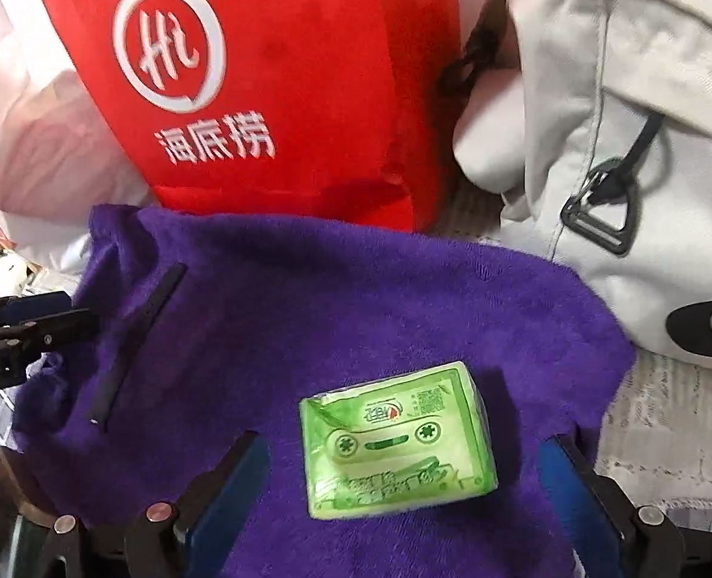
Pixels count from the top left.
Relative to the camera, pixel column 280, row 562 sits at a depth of 5 inches.
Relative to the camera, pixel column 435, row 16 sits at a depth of 6 inches.
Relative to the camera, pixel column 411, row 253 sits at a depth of 7 inches.
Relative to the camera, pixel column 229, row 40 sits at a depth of 5 inches.
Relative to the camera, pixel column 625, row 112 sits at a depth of 4 inches.
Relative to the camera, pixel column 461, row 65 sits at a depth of 7 inches.
